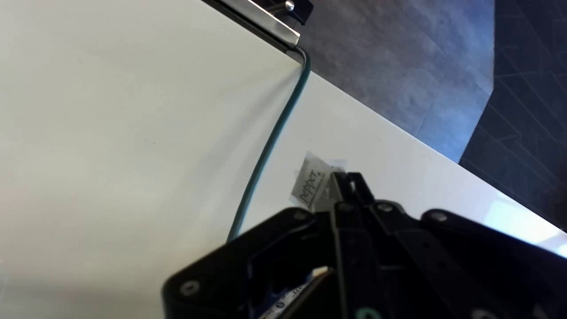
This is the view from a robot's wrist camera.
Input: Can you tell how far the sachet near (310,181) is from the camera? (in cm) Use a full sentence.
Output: From where the picture was taken, the sachet near (310,181) is about 17.4 cm away.
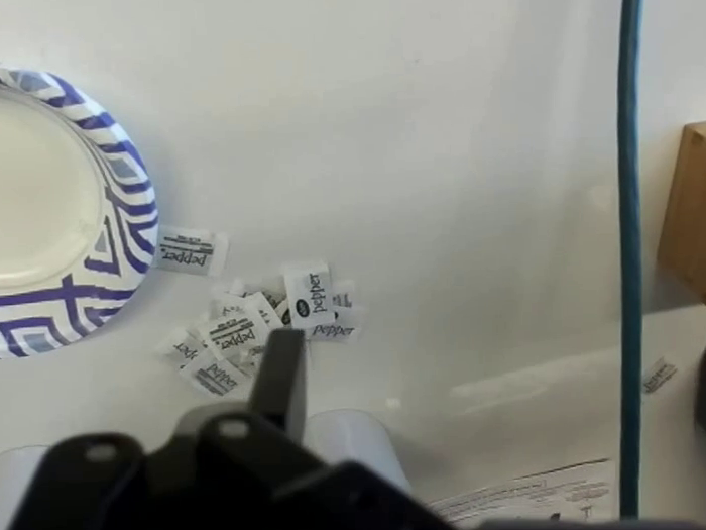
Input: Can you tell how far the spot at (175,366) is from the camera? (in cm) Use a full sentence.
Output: From where the picture was taken, the spot at (175,366) is about 42.5 cm away.
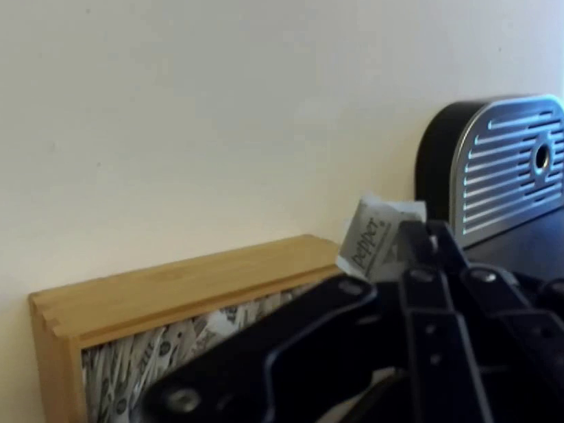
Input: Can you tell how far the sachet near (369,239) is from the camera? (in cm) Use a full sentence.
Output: From where the picture was taken, the sachet near (369,239) is about 17.1 cm away.
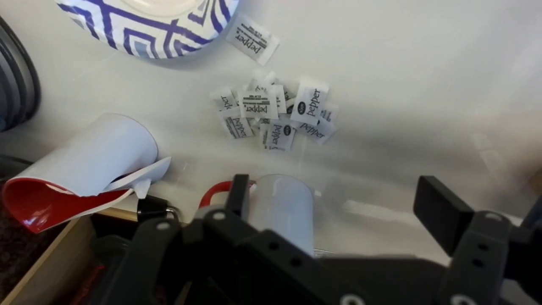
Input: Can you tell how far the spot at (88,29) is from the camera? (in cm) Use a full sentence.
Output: From where the picture was taken, the spot at (88,29) is about 23.0 cm away.
